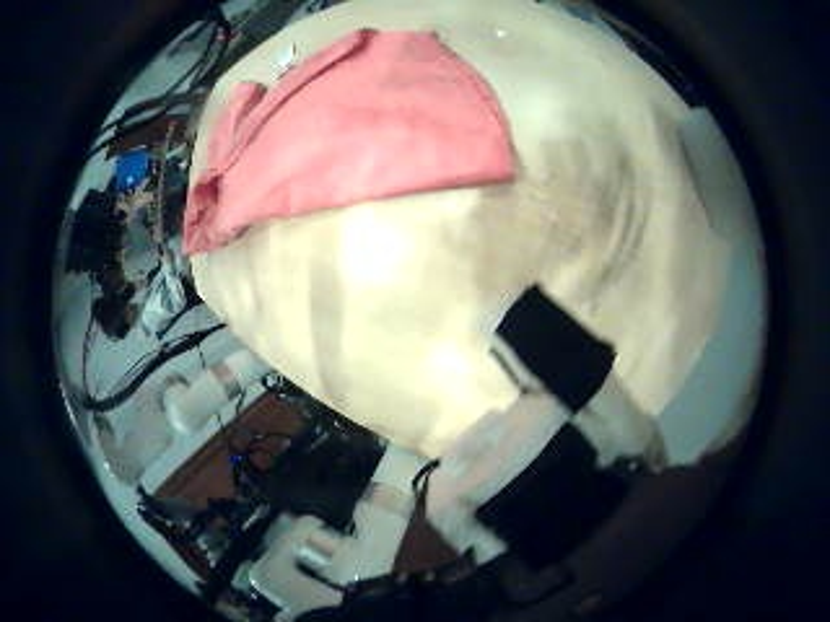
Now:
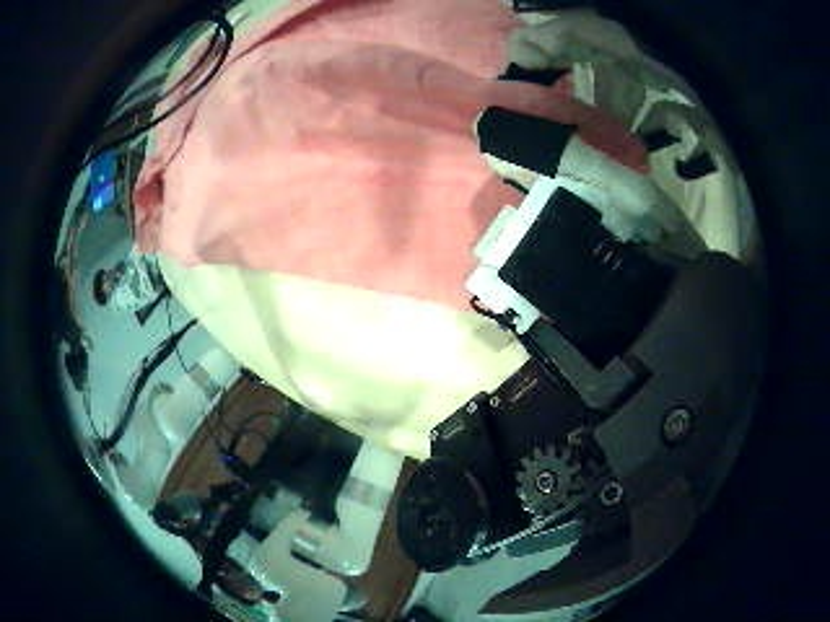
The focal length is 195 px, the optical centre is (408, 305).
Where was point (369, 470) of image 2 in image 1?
[394, 473]
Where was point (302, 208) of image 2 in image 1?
[377, 195]
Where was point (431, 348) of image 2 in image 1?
[467, 296]
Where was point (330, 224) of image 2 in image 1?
[398, 204]
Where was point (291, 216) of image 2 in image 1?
[368, 201]
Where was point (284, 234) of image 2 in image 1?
[358, 215]
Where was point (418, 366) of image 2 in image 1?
[456, 318]
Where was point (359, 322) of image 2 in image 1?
[410, 281]
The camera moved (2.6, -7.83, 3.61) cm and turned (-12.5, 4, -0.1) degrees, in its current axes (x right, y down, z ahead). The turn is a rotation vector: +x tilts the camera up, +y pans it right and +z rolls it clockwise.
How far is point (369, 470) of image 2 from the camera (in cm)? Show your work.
Match in image 1: (394, 473)
Lens distortion: too large to triangulate
Estimated depth ≈ 29.3 cm
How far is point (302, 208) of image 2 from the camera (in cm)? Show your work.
Match in image 1: (377, 195)
Lens distortion: too large to triangulate
Estimated depth ≈ 10.4 cm
